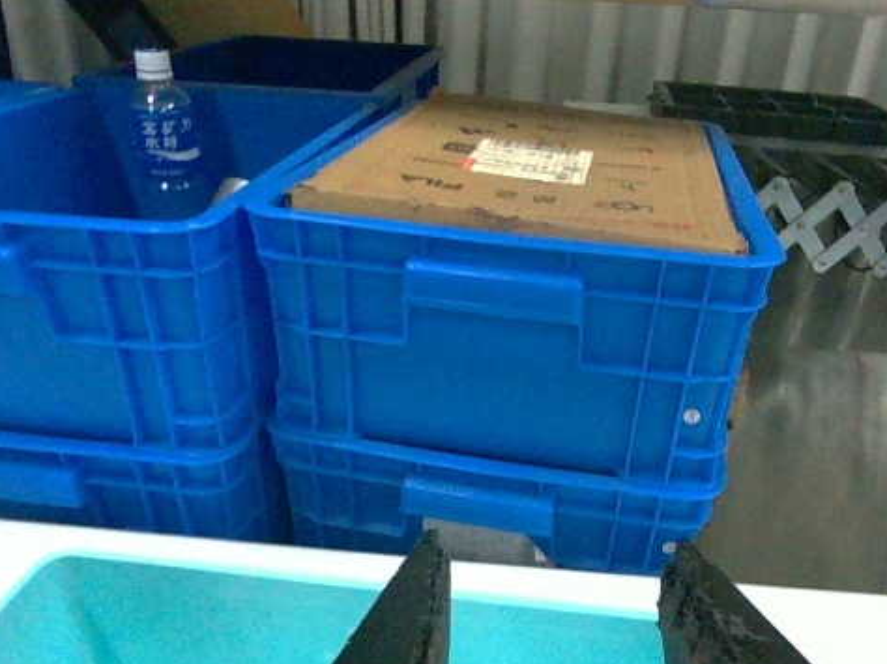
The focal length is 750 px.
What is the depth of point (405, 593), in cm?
8.5
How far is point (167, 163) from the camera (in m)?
0.732
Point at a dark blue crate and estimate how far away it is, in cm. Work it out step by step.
Location: (363, 494)
Edge pixels: (286, 484), (685, 539)
Apparent size = sqrt((685 - 286)^2 + (539 - 484)^2) = 403 px
Real size ≈ 28.8 cm
Distance from the camera = focal length * real size / apparent size = 750 * 28.8 / 403 = 53.6 cm
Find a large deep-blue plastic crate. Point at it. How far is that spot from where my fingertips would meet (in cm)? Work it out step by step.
Where the fingertips would meet: pixel (553, 559), depth ≈ 10.1 cm
Large deep-blue plastic crate: pixel (521, 348), depth ≈ 46.8 cm
Forward = object depth - fingertip depth = 46.8 - 10.1 = 36.7 cm
Right of the fingertips ≈ 1.2 cm
Down from the fingertips ≈ -4.9 cm
Straight-line distance = sqrt(forward^2 + right^2 + down^2) = sqrt(36.7^2 + 1.2^2 + (-4.9)^2) = 37.0 cm
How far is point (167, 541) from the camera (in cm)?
49.3
